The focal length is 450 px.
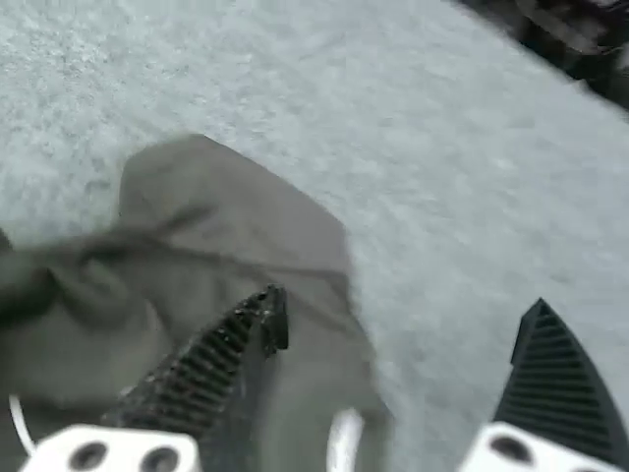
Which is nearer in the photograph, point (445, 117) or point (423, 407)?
point (423, 407)

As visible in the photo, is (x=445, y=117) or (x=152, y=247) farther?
(x=445, y=117)

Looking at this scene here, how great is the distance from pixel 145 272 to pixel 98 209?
0.05m

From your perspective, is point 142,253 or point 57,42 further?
point 57,42

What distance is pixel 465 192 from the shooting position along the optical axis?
28.6 cm

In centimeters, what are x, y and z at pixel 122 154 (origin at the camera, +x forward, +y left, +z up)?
(26.1, 10.8, 4.3)

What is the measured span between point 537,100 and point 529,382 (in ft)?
0.91

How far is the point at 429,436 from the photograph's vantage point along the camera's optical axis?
0.803ft

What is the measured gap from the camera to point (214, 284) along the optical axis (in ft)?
0.77

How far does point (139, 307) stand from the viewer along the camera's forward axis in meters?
0.23

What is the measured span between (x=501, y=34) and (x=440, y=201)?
0.14m

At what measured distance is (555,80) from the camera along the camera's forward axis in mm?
319

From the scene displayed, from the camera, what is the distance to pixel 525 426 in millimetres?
78

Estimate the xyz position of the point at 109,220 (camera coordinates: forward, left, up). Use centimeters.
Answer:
(25.0, 11.1, 0.5)

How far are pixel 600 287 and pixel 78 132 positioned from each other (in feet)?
1.09

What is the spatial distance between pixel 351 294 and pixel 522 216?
0.12 metres

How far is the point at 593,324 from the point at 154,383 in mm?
279

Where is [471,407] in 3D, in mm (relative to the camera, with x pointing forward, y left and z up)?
(252, -91, -100)

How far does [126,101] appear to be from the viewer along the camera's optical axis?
0.883 ft

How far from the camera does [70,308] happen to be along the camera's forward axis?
219 mm

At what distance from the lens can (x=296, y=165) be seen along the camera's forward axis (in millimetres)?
275
